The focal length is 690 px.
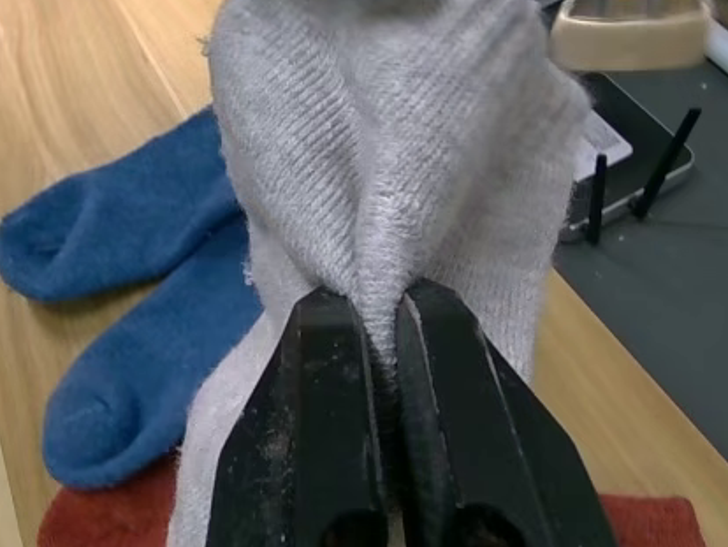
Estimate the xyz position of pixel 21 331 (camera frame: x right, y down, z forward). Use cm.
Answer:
(-15.7, 2.7, 30.5)

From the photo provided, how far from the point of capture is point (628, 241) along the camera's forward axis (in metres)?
1.01

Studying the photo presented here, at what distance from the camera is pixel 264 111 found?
0.324 ft

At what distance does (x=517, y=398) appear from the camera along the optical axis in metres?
0.07

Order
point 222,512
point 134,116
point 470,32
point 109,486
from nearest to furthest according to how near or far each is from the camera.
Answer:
point 222,512, point 470,32, point 109,486, point 134,116

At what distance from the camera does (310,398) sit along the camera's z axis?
0.07m

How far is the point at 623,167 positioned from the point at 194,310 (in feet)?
2.91

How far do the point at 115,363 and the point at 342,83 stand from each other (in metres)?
0.21

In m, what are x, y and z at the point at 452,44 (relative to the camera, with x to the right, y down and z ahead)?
(0.012, -0.030, 0.090)

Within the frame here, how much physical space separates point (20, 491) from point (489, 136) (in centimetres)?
25.4

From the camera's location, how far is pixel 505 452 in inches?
2.60

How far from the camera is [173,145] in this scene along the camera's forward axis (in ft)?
1.11

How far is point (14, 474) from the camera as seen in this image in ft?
0.89

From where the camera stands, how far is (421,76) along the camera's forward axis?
0.292 feet

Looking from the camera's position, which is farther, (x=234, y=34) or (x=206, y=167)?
(x=206, y=167)

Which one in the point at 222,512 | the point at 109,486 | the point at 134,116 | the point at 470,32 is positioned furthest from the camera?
the point at 134,116

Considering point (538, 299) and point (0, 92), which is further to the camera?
point (0, 92)

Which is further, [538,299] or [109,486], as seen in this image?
[109,486]

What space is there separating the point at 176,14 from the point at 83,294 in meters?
0.20

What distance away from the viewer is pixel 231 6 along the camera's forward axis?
0.334ft

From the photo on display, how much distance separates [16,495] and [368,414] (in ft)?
0.83

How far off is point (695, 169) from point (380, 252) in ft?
3.59

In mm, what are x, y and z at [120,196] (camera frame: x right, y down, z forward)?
(-117, -37, 321)
